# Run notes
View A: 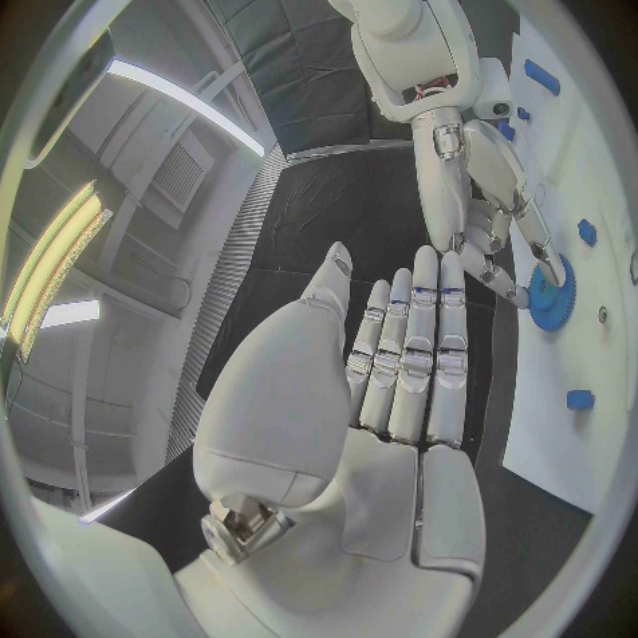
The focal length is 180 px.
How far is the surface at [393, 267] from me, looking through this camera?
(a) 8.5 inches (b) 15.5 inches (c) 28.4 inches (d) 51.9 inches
(c) 28.4 inches
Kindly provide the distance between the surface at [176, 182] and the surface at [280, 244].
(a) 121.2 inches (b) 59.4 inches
(b) 59.4 inches
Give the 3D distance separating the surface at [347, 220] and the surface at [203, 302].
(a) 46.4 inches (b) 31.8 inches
(a) 46.4 inches
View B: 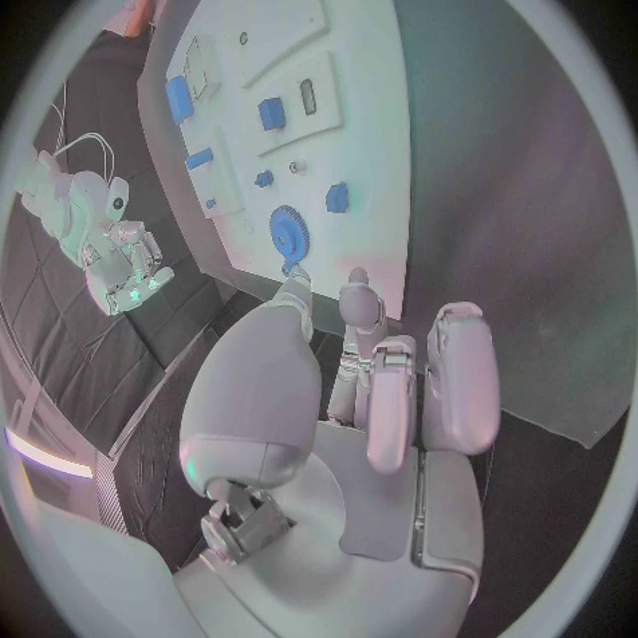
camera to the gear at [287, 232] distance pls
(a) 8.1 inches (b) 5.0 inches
(a) 8.1 inches
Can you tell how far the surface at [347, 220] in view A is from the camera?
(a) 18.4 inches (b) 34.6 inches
(b) 34.6 inches
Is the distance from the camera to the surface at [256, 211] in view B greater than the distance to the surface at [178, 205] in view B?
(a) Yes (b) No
(b) No
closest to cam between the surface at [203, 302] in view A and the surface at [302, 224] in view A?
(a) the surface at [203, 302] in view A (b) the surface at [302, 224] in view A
(b) the surface at [302, 224] in view A
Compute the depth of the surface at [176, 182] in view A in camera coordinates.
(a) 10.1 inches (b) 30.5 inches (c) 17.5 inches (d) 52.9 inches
(d) 52.9 inches
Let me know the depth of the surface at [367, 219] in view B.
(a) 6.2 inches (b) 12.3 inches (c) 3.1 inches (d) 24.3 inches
(a) 6.2 inches
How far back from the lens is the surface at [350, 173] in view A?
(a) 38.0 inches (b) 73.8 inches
(a) 38.0 inches
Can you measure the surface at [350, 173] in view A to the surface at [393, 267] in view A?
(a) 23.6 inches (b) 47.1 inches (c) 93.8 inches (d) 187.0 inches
(a) 23.6 inches
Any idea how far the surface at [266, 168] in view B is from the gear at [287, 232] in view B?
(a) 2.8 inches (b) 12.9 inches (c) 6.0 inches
(a) 2.8 inches
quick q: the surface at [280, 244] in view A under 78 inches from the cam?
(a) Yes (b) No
(a) Yes
